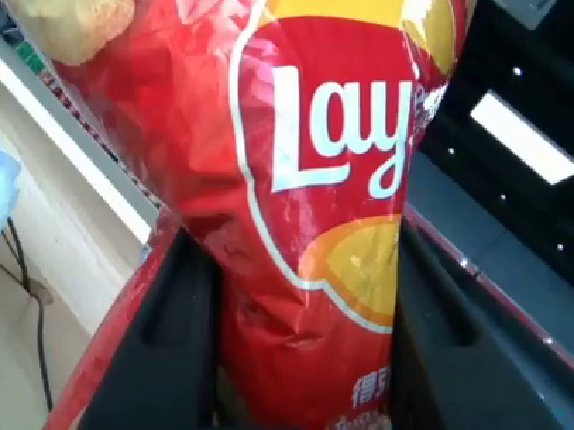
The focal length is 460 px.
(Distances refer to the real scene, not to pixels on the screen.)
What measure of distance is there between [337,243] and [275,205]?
0.01 meters

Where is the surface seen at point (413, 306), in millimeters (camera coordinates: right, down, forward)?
(23, 17, 86)

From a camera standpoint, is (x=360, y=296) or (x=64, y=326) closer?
(x=360, y=296)

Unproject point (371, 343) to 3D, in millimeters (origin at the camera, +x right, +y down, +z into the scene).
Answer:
(16, 24, 85)

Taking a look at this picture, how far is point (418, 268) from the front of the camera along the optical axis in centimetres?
9.5

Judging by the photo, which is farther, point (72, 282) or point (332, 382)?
point (72, 282)

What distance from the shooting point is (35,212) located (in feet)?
1.91

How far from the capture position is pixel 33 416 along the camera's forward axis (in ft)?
1.18

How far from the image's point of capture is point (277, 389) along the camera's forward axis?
0.271ft

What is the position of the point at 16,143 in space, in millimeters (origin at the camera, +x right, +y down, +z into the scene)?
(-368, -98, 601)

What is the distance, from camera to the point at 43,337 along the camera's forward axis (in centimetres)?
45.3

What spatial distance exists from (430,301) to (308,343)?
2.6cm

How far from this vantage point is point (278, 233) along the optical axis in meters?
0.07

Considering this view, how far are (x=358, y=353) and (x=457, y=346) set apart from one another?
0.02 meters

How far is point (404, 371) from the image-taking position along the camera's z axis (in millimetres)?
83

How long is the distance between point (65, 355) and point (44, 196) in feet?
0.75

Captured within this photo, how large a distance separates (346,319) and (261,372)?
0.060 feet

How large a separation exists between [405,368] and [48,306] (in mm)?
526

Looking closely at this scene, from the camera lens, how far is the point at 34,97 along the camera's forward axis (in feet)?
1.76

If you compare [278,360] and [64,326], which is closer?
[278,360]

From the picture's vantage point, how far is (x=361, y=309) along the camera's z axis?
8.2 cm
